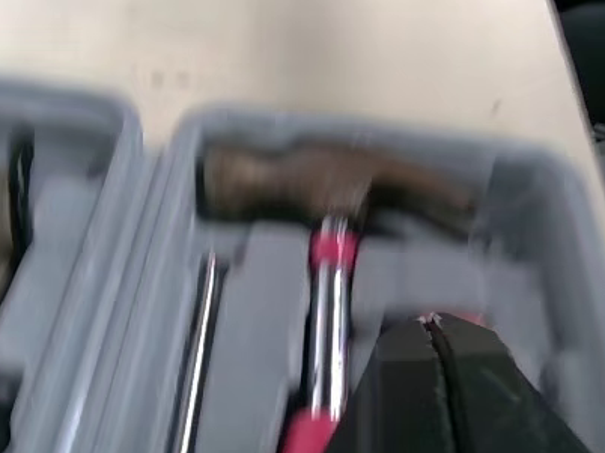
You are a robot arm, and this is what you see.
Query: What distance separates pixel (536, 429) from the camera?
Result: 5.9 cm
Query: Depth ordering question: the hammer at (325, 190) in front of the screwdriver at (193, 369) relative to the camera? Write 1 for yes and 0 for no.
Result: 0
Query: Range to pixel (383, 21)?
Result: 22.9 cm
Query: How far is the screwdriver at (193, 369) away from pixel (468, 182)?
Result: 9.4 cm
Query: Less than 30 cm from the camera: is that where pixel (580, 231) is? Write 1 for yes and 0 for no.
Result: 1
